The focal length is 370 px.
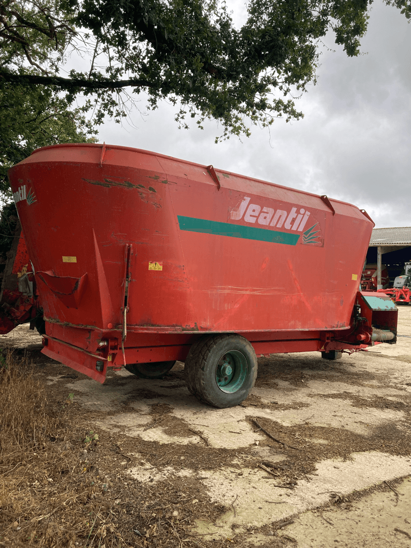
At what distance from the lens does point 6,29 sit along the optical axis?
7148 mm

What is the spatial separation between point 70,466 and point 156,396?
2051 millimetres

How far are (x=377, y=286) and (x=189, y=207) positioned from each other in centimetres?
2567

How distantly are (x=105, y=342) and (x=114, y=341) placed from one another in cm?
10

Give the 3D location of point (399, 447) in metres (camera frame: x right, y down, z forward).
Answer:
(1.90, 1.70, 3.58)

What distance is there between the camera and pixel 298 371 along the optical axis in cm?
675

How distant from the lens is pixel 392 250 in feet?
96.2

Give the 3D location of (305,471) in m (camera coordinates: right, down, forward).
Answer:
(0.83, 1.64, 3.04)

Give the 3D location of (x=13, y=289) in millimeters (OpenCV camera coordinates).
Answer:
(-3358, 267, 6414)

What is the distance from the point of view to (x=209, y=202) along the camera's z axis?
4.20 metres

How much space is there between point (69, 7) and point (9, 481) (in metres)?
6.79

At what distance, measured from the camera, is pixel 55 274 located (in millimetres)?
4121

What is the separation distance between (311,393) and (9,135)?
7.35m

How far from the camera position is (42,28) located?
25.4 ft

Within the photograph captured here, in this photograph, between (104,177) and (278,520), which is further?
(104,177)

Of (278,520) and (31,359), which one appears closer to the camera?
(278,520)

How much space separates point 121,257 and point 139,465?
194 centimetres

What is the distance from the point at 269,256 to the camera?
4.74 m

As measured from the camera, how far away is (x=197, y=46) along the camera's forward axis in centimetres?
685

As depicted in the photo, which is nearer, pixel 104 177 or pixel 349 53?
pixel 104 177

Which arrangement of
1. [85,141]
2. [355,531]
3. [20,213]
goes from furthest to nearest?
[85,141] > [20,213] > [355,531]

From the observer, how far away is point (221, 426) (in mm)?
3963

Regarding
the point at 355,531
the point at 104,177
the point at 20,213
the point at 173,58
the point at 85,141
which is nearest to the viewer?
the point at 355,531
